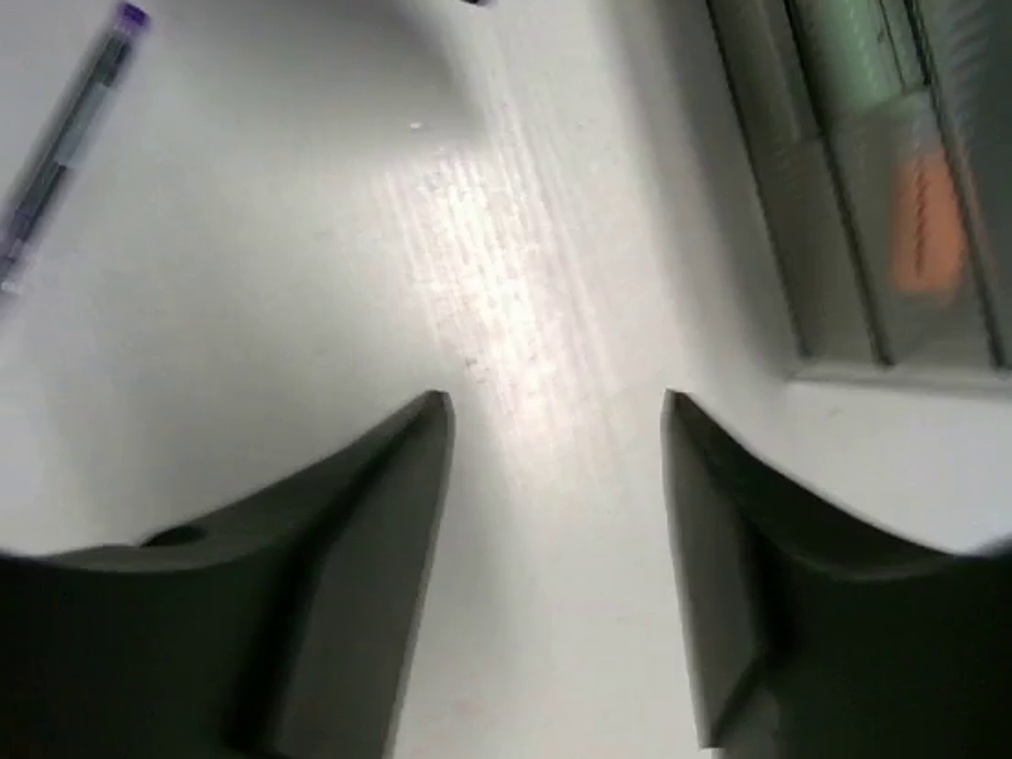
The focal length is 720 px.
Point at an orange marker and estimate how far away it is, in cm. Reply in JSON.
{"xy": [928, 220], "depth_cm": 22.7}
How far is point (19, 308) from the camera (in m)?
0.230
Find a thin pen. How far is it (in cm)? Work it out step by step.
Position in the image: (65, 138)
Endpoints: (40, 136), (81, 157)
Apparent size = √((81 − 40)² + (157 − 136)²) = 46 px
True size ≈ 1.4 cm
Distance from the camera = focal length × true size ÷ apparent size = 720 × 1.4 ÷ 46 = 21.9 cm
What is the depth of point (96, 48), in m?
0.238
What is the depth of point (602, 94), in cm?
28.6
